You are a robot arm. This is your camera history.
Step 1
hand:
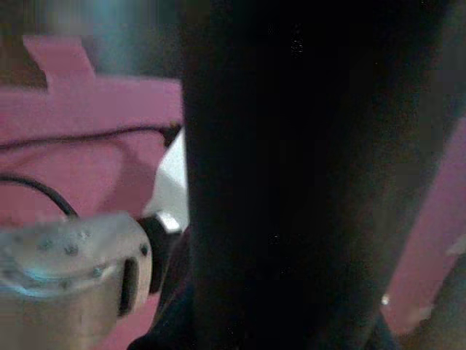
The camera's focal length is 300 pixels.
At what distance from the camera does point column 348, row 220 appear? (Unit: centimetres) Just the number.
5.1
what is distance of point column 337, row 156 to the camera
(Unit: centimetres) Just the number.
4.7
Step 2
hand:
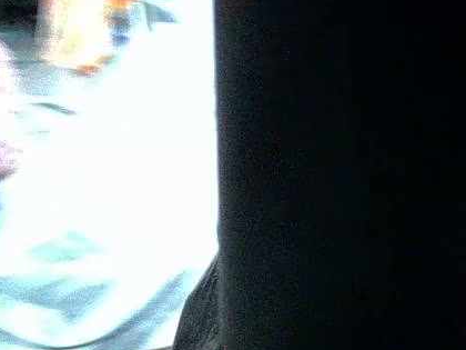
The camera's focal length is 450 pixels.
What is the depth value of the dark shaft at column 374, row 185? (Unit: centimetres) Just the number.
5.6
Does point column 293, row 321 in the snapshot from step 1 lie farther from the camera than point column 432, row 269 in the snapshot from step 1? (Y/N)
N
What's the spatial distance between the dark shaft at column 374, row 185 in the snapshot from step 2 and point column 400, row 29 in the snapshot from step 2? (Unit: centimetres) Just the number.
1.9
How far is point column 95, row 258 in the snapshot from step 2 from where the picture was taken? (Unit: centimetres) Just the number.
108.3
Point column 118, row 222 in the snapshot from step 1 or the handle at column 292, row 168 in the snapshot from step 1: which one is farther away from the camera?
point column 118, row 222 in the snapshot from step 1
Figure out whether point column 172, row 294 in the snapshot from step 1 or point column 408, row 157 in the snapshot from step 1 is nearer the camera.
point column 408, row 157 in the snapshot from step 1
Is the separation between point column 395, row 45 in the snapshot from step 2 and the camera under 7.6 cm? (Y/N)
Y
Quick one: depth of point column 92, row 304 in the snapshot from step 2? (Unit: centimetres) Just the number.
97.4
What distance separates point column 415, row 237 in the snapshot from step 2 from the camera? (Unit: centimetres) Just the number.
5.7
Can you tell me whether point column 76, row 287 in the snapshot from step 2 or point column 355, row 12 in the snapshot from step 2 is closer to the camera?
point column 355, row 12 in the snapshot from step 2
